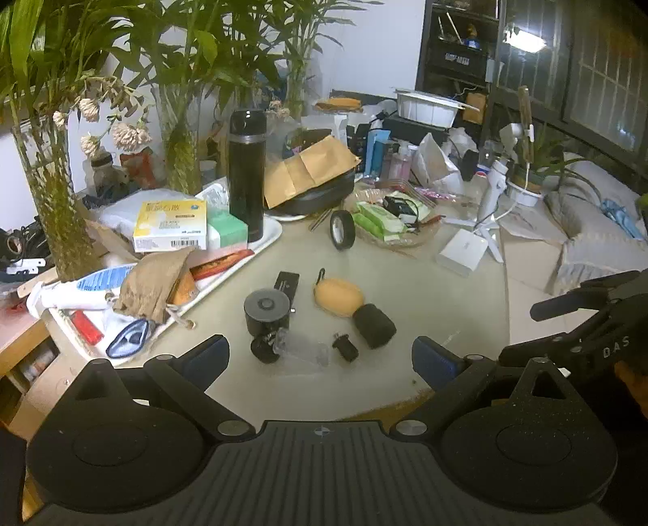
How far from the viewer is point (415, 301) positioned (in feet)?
1.517

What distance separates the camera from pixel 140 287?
32.7cm

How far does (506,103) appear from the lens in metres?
1.452

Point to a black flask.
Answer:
(246, 174)

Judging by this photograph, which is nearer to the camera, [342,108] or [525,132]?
[525,132]

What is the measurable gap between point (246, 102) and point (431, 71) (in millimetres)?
1066

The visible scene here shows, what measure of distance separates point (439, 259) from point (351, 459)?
54.9cm

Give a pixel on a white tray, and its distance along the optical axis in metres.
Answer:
[269, 238], 0.546 metres

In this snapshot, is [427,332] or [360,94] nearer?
[427,332]

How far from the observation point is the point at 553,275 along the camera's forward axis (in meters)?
1.164

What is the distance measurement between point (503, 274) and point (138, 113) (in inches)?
26.11

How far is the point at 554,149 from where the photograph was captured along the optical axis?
4.425 ft

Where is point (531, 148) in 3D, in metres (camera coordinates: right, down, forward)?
(0.431, -0.249, 0.469)

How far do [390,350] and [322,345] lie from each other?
0.092 metres

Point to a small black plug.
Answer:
[345,346]

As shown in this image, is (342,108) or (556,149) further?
(556,149)

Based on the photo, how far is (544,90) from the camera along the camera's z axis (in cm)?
143.4

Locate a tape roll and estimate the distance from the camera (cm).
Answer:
(342, 230), 53.3 cm

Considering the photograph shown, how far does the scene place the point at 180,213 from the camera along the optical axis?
0.418 meters

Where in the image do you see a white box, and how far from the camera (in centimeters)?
[461,251], 55.9 centimeters

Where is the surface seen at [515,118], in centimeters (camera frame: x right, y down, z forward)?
(121.3, -94.6, 141.9)

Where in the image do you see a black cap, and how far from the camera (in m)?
[373,325], 0.364 m

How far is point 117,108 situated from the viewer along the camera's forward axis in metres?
0.202
